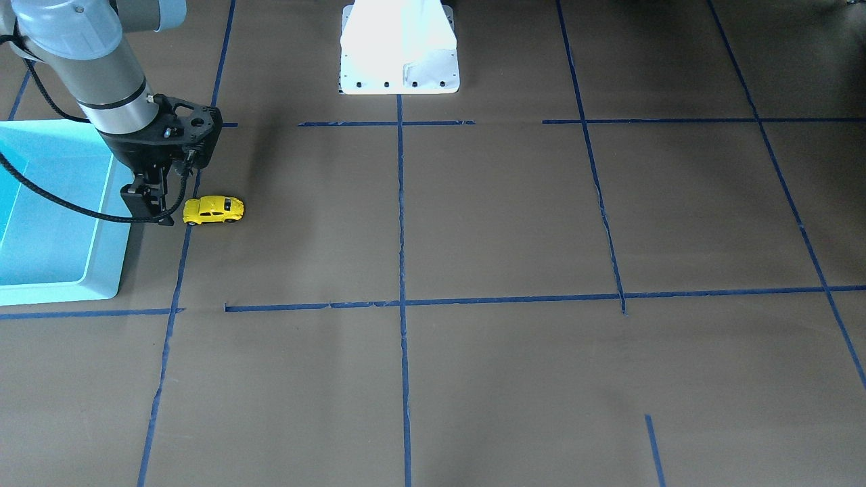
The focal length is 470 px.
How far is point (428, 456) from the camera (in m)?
0.731
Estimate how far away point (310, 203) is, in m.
0.909
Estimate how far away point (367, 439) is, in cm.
74.3
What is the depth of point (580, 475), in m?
0.730
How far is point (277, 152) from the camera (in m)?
0.957
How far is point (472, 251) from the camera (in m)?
0.881
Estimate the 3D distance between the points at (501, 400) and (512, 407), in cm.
2.1
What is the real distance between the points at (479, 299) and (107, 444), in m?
0.634
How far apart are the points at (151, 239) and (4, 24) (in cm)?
46.2
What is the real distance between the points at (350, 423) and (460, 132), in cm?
61.5
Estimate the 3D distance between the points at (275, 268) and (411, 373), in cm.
31.3
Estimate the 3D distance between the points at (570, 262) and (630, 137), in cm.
33.9
